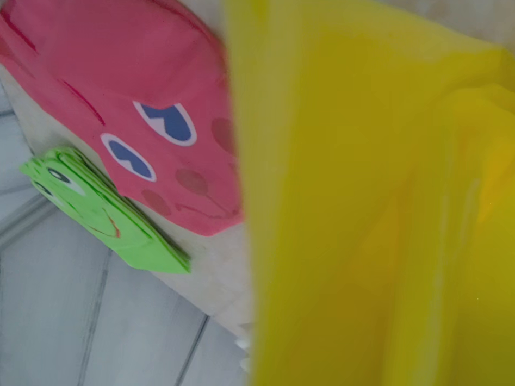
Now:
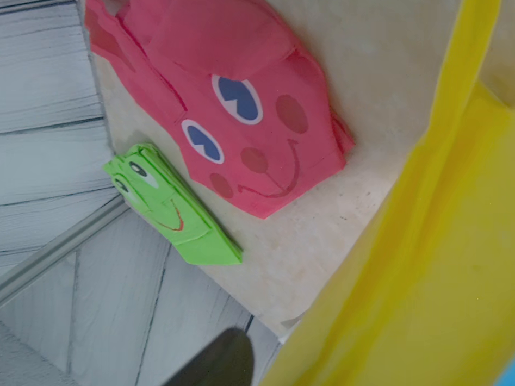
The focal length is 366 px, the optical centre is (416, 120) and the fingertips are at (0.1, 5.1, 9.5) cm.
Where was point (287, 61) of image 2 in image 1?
[220, 82]
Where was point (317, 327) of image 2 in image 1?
out of view
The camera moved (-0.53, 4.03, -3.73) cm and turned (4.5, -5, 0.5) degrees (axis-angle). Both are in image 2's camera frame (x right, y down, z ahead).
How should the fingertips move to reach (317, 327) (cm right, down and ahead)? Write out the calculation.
Match in image 1: out of view, so can't triangulate
Depth ≈ 12.9 cm
Right of the camera ≈ -3.5 cm
Down from the camera ≈ 6.8 cm
Offset = (right, down, depth) - fingertips = (-3.5, 6.8, 12.9) - (0.1, 5.1, 9.5) = (-3.6, 1.7, 3.4) cm
Would the fingertips close on that exact spot? no
